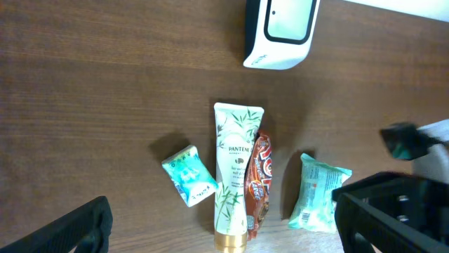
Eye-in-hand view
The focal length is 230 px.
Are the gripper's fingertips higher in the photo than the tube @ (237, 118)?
No.
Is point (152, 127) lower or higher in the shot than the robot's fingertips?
Point (152, 127) is higher in the shot.
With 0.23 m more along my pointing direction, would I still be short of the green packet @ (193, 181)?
no
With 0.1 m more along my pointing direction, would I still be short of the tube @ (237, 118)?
yes
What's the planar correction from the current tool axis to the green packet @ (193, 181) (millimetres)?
To line the gripper up with the green packet @ (193, 181) in its own frame, it should move 42 mm to the left and 131 mm down.
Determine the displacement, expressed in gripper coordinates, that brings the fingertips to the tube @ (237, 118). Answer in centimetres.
The fingertips will meet the tube @ (237, 118) after a gripper-frame move of 1.8 cm to the right, 6.6 cm down and 24.0 cm forward.
